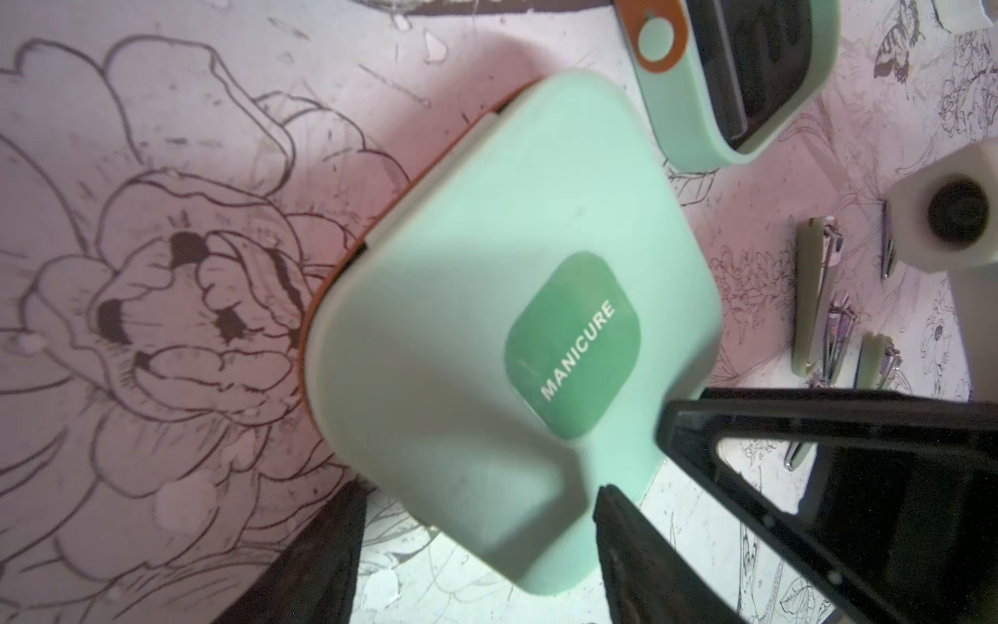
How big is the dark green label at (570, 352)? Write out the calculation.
Actual span ≈ 3.7 cm
Opposite edges: (530, 405), (621, 288)
Span in pixels = √((621 - 530)² + (405 - 288)²) = 148 px
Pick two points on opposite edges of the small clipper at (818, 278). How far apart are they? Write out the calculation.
Actual span ≈ 8.5 cm
Opposite edges: (814, 372), (821, 218)
Span in pixels = √((821 - 814)² + (372 - 218)²) = 154 px
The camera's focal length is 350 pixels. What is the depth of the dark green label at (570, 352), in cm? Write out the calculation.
Distance from the camera = focal length × actual span / span in pixels = 350 × 3.7 / 148 = 8.8 cm
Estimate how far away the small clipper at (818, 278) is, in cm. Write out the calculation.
Distance from the camera = focal length × actual span / span in pixels = 350 × 8.5 / 154 = 19.3 cm
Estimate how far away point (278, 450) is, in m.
0.09
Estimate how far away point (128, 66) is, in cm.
6.5
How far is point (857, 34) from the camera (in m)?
0.20
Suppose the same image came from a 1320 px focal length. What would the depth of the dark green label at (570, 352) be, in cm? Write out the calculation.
Distance from the camera = focal length × actual span / span in pixels = 1320 × 3.7 / 148 = 33.0 cm
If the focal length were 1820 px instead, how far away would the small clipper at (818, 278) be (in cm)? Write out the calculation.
Distance from the camera = focal length × actual span / span in pixels = 1820 × 8.5 / 154 = 100.5 cm
